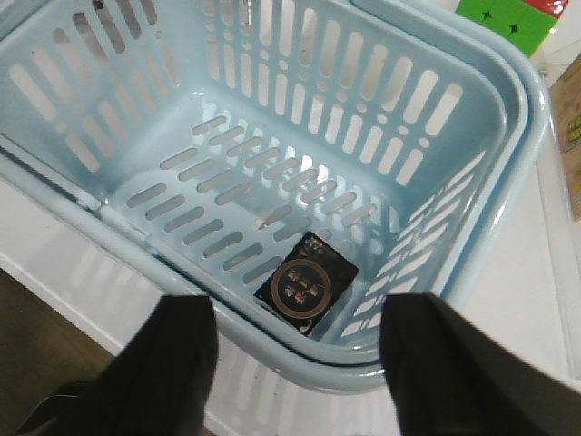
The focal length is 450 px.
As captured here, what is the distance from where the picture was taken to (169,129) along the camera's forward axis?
1.461 ft

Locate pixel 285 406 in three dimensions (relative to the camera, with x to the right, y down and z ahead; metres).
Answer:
(-0.002, 0.159, 0.360)

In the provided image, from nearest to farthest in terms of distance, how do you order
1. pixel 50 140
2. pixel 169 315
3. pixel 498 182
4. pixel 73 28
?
pixel 169 315, pixel 498 182, pixel 73 28, pixel 50 140

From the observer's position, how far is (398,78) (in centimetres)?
31.8

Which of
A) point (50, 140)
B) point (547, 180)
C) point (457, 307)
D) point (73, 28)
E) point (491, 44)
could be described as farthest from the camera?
point (547, 180)

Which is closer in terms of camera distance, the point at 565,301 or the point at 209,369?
the point at 209,369

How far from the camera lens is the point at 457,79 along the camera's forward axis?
28.9 centimetres

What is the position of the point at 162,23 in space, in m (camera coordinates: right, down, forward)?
(-0.104, -0.152, 0.372)

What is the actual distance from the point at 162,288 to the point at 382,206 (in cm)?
26.4

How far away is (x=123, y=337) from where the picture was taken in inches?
14.80

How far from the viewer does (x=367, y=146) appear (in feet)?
1.296

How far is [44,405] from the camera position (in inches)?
36.16

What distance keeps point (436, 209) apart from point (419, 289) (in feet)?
0.345

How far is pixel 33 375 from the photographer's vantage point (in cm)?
109.4

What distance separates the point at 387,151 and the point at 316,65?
9.4 cm

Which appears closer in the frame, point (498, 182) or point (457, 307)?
point (457, 307)

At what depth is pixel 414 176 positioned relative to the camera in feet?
1.261

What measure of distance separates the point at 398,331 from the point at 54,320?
1.248 m

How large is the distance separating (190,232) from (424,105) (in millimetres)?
225

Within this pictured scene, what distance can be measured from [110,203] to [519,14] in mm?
423

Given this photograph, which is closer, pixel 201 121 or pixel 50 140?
pixel 50 140

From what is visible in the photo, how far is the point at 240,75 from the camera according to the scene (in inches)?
16.54

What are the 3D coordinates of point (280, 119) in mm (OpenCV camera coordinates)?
(-6, -86, 438)
